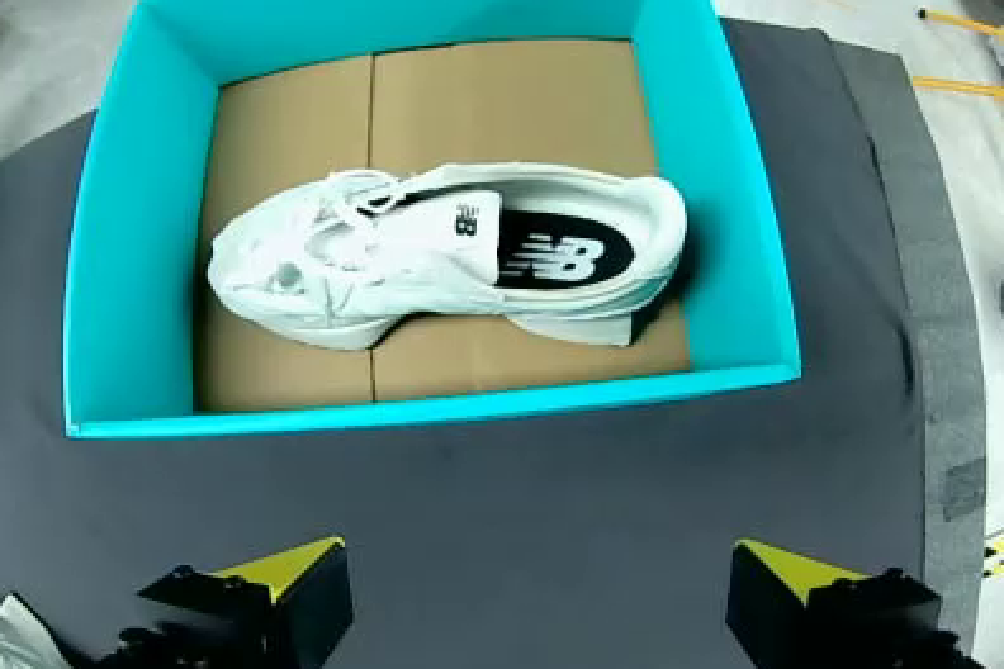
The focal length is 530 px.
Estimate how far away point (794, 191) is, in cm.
37.6
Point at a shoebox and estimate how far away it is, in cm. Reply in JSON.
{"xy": [533, 34], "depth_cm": 36.7}
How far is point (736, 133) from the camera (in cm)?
23.2
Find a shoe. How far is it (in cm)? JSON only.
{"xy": [553, 249], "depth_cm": 30.4}
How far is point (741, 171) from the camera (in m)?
0.235
